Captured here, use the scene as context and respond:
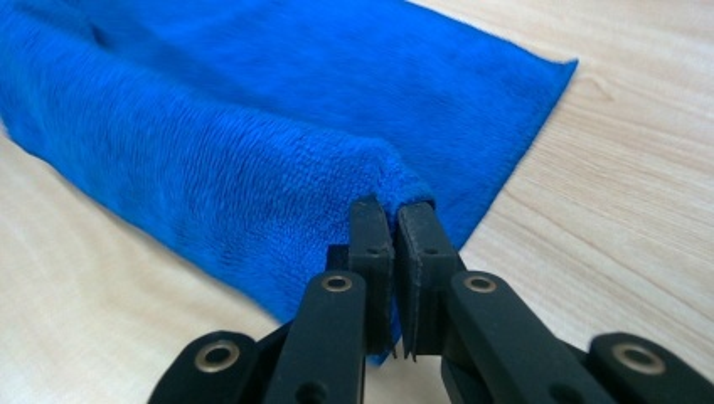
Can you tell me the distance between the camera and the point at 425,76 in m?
0.173

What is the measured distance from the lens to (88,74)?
0.163 meters

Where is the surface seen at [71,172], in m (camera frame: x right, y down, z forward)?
(-0.135, -0.014, 0.172)

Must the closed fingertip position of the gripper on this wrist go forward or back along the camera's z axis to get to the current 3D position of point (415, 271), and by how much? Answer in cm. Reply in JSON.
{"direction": "back", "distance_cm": 3.7}

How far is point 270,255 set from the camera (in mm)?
127

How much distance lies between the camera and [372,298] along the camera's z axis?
0.078 metres

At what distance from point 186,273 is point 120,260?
3.3 cm

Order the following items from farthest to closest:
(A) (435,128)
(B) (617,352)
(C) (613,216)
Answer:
(A) (435,128)
(C) (613,216)
(B) (617,352)

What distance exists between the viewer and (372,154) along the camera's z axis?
0.393ft

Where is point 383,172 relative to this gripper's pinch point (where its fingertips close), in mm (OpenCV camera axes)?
(0, -16, 2)

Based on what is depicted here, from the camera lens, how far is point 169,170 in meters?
0.137

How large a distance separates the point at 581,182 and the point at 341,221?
0.312 feet

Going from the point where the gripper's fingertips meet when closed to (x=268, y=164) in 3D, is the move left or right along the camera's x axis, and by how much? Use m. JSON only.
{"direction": "left", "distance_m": 0.040}

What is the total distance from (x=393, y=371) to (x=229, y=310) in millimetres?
63

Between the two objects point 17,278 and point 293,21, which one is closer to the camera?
point 17,278

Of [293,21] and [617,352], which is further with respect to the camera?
[293,21]

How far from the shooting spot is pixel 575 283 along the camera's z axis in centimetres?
12.5

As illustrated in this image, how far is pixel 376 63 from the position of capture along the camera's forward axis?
18.2 cm

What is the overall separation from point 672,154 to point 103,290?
0.233 meters

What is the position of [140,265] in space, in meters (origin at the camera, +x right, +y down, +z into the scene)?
(-0.091, 0.027, 0.153)

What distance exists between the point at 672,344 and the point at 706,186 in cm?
6.1

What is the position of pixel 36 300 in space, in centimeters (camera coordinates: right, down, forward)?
(-13.5, 4.2, 15.4)

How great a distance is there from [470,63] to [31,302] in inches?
8.69

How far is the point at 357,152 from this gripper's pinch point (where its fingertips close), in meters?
0.026

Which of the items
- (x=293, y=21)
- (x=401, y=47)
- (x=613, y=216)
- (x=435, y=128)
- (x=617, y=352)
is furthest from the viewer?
(x=293, y=21)

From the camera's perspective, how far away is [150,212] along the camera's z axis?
0.502ft
